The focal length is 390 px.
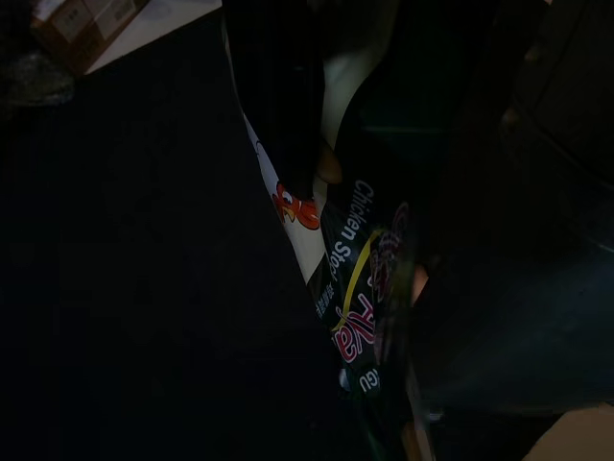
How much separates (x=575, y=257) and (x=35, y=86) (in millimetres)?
654

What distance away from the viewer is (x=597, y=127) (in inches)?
4.29

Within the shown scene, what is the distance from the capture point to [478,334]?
0.171 metres

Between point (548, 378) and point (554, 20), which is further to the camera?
point (548, 378)

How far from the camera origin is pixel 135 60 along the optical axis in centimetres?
54.6

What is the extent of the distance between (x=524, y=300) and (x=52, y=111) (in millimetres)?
620

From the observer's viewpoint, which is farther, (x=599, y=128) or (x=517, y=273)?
(x=517, y=273)

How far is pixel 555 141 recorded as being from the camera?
4.57 inches

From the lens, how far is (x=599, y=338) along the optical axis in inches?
5.66

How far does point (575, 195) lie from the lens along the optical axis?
120 mm

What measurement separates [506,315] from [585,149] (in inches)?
3.03

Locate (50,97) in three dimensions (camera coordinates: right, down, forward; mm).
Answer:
(-359, -180, 541)

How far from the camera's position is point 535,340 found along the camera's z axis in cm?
15.6

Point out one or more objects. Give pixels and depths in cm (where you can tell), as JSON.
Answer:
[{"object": "packet", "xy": [350, 270]}, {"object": "box", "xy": [82, 25], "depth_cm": 53.7}, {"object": "black mat", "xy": [124, 239]}]

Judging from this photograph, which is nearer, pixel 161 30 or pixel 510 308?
pixel 510 308

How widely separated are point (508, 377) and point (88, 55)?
2.062 ft

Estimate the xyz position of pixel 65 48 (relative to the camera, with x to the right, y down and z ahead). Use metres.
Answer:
(-0.334, -0.245, 0.535)

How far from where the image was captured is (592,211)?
11.9 centimetres
